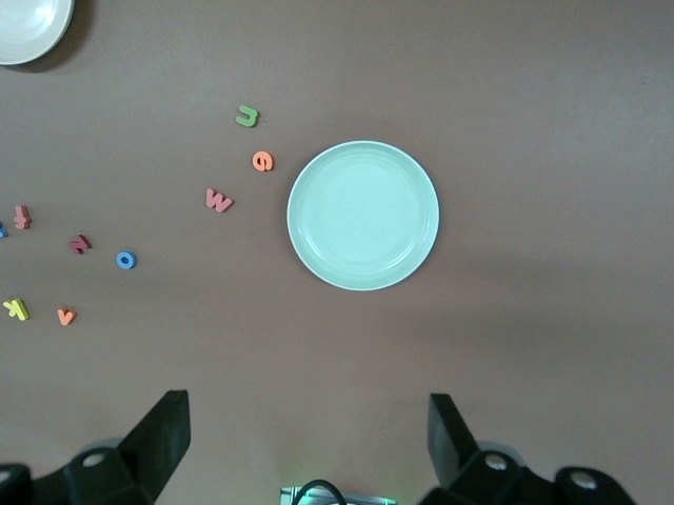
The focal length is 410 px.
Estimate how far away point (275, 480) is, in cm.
67.2
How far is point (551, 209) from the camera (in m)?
0.544
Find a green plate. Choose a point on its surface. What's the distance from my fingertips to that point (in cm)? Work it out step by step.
Where the fingertips would meet: pixel (312, 402), depth ≈ 16.4 cm
Green plate: pixel (363, 216), depth ≈ 55.3 cm
Ahead = object depth - fingertip depth = 55.3 - 16.4 = 38.9 cm
Right of the fingertips ≈ 4.3 cm
Down from the fingertips ≈ -11.1 cm
Total distance = √(ahead² + right² + down²) = √(38.9² + 4.3² + (-11.1)²) = 40.7 cm
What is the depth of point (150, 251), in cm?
58.5
